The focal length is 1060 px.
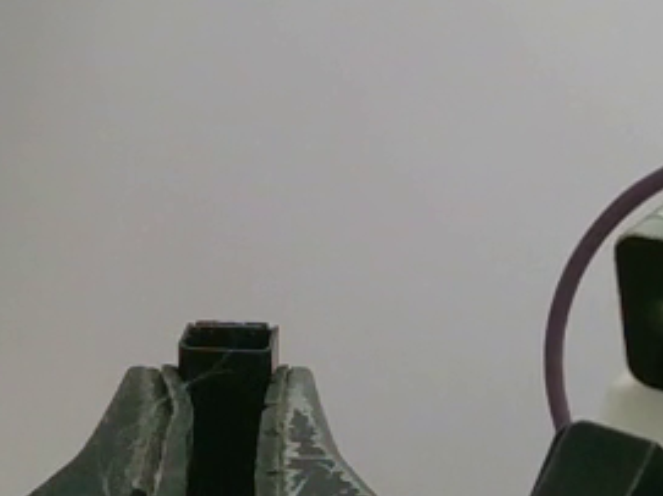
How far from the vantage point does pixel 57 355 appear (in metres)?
0.697

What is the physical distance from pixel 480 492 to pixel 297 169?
0.241 m

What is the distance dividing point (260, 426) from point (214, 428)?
0.044 feet

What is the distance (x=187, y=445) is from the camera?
111mm

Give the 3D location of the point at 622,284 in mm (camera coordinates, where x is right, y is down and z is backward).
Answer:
(66, 8, -245)

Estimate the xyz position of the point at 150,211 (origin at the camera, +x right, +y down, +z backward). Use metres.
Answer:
(-0.122, -0.025, -0.700)

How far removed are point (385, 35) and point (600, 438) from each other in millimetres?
511

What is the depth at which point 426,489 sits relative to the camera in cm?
68.9

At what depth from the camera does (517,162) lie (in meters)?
0.704

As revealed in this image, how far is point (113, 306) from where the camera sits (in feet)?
2.289

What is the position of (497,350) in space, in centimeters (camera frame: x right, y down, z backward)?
(10.8, 6.7, -69.6)

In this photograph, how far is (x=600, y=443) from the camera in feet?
0.750

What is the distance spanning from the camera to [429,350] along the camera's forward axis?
695mm

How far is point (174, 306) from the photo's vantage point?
2.288ft

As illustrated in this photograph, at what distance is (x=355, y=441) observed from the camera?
2.267 ft

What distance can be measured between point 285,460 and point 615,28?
657 mm

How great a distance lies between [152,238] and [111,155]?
0.206 feet
